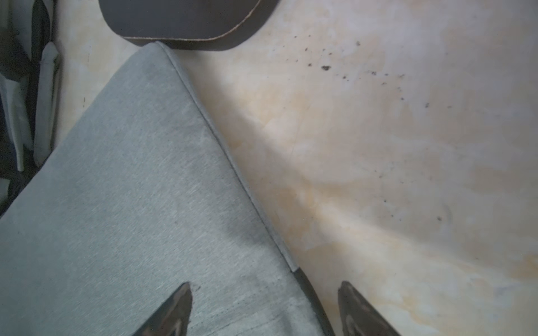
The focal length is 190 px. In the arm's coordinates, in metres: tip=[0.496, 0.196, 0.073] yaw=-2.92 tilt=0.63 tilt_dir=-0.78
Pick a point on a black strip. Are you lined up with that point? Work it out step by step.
Black strip: at (309, 293)
Where the gripper would land if it went straight down: (280, 265)
Gap right in the image ≈ 0.016 m
Gap up in the image ≈ -0.015 m
Image right, in the arm's axes = (cos(yaw), sin(yaw)) = (cos(-2.92), sin(-2.92)) = (-0.976, -0.220)
Image up, in the arm's axes = (-sin(yaw), cos(yaw)) = (0.220, -0.976)
Move = gap right · image right + gap up · image up = 0.016 · (-0.976, -0.220) + (-0.015) · (0.220, -0.976) = (-0.019, 0.011) m
Goal = tip + move = (0.496, 0.196) + (-0.019, 0.011) = (0.477, 0.207) m
Length of the move = √((-0.019)² + 0.011²) = 0.022 m
Lined up (within 0.02 m)? 0.022 ≥ 0.02, so no
